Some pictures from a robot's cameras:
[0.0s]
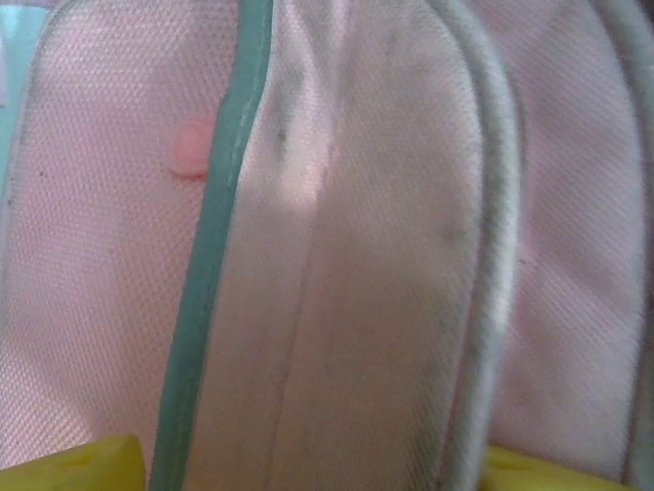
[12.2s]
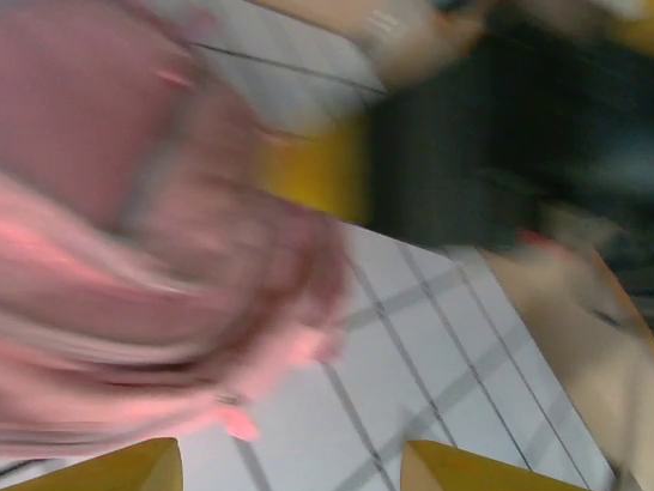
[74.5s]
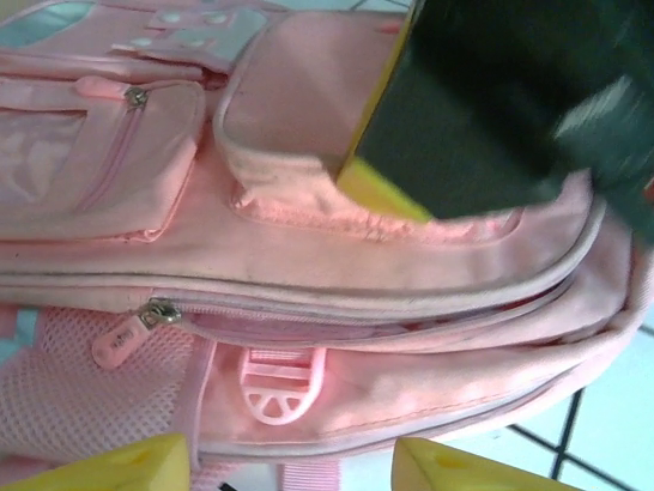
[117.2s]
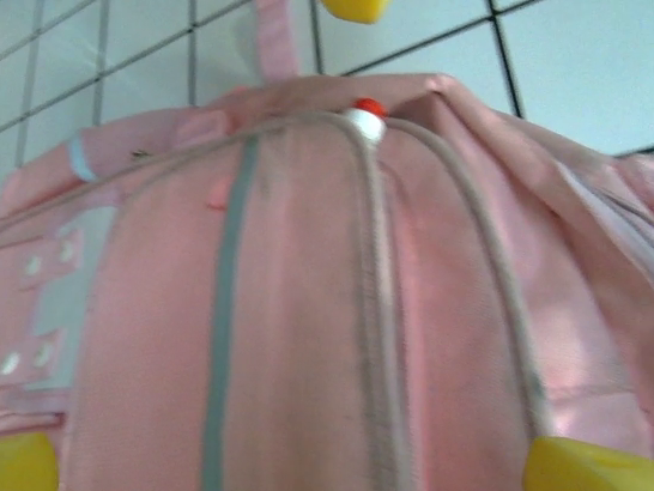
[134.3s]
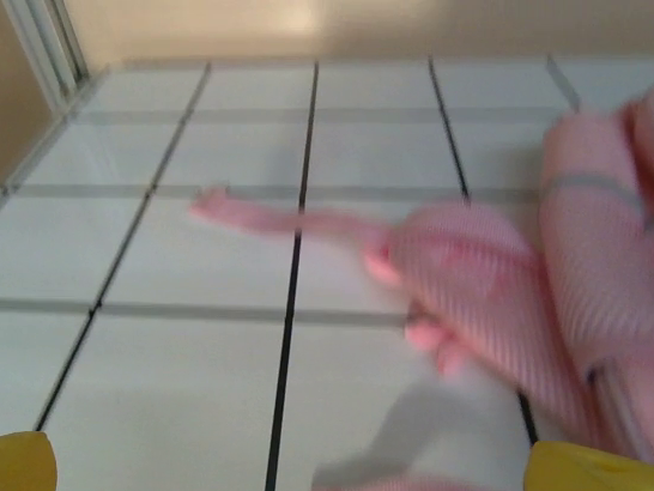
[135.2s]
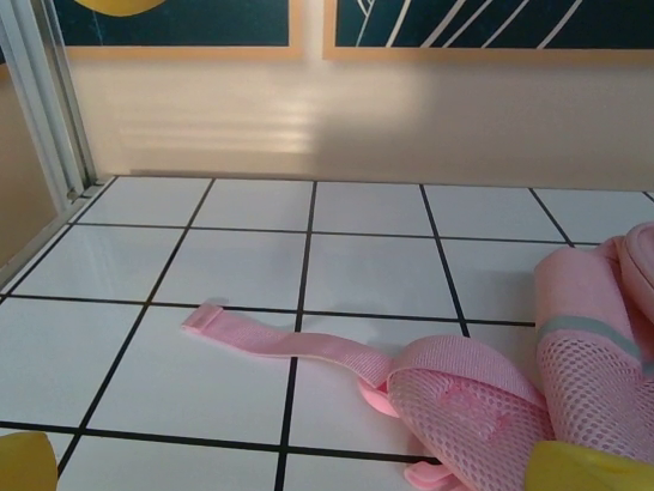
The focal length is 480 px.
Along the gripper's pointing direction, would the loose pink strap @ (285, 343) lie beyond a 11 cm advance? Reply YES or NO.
YES
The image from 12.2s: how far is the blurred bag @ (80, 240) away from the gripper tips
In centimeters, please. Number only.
13.3
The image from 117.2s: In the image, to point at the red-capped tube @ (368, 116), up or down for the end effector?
up
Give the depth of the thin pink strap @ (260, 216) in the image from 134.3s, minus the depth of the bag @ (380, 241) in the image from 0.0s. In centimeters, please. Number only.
20.0
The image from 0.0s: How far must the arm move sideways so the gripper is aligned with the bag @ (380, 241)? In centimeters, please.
1.6 to the right
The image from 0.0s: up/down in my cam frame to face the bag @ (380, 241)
up
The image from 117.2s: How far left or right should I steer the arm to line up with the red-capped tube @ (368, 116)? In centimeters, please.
3.0 to the right
